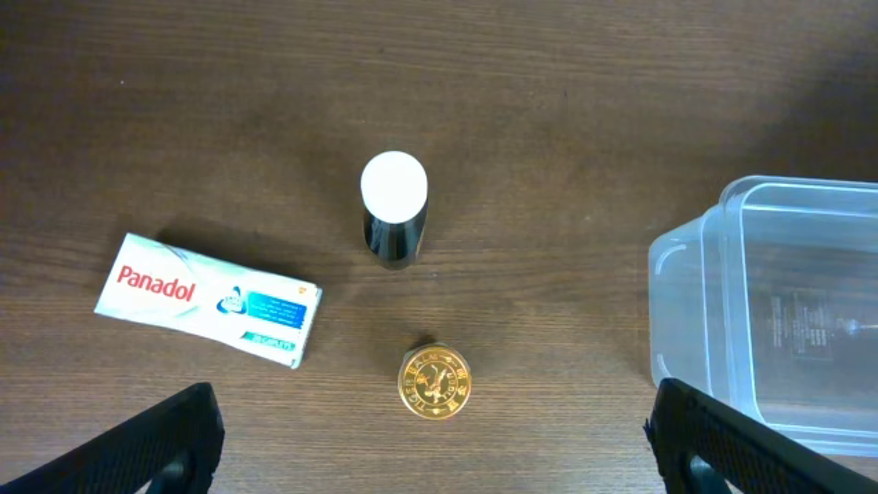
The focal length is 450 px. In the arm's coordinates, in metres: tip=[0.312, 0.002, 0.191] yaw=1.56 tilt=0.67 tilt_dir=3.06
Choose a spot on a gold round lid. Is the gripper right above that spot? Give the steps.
Gold round lid: at (434, 372)
Where the gripper would land: (422, 369)
Error right in the picture ≈ 0.007 m
Error up in the picture ≈ -0.001 m
Picture right, in the arm's axes = (cos(yaw), sin(yaw)) = (cos(1.56), sin(1.56)) = (0.011, 1.000)
Picture up, in the arm's axes = (-sin(yaw), cos(yaw)) = (-1.000, 0.011)
Move = error right × picture right + error up × picture up = 0.007 × (0.011, 1.000) + (-0.001) × (-1.000, 0.011) = (0.001, 0.007) m
Goal = tip + move = (0.312, 0.002) + (0.001, 0.007) = (0.313, 0.009) m
Length of the move = √(0.001² + 0.007²) = 0.007 m
Lined up (within 0.02 m)? 0.007 < 0.02, so yes
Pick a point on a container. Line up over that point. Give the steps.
Container: at (763, 269)
Where the gripper would land: (422, 369)
Error right in the picture ≈ 0.249 m
Error up in the picture ≈ 0.070 m
Picture right, in the arm's axes = (cos(yaw), sin(yaw)) = (cos(1.56), sin(1.56)) = (0.011, 1.000)
Picture up, in the arm's axes = (-sin(yaw), cos(yaw)) = (-1.000, 0.011)
Move = error right × picture right + error up × picture up = 0.249 × (0.011, 1.000) + 0.070 × (-1.000, 0.011) = (-0.067, 0.250) m
Goal = tip + move = (0.312, 0.002) + (-0.067, 0.250) = (0.245, 0.252) m
Length of the move = √((-0.067)² + 0.250²) = 0.259 m
Lined up to begin with (within 0.02 m)? 0.259 ≥ 0.02, so no
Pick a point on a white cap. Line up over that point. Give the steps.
White cap: at (394, 176)
Where the gripper would land: (422, 369)
Error right in the picture ≈ -0.016 m
Error up in the picture ≈ 0.087 m
Picture right, in the arm's axes = (cos(yaw), sin(yaw)) = (cos(1.56), sin(1.56)) = (0.011, 1.000)
Picture up, in the arm's axes = (-sin(yaw), cos(yaw)) = (-1.000, 0.011)
Move = error right × picture right + error up × picture up = -0.016 × (0.011, 1.000) + 0.087 × (-1.000, 0.011) = (-0.087, -0.015) m
Goal = tip + move = (0.312, 0.002) + (-0.087, -0.015) = (0.225, -0.013) m
Length of the move = √((-0.087)² + (-0.015)²) = 0.088 m
Lined up to begin with (within 0.02 m)? 0.088 ≥ 0.02, so no
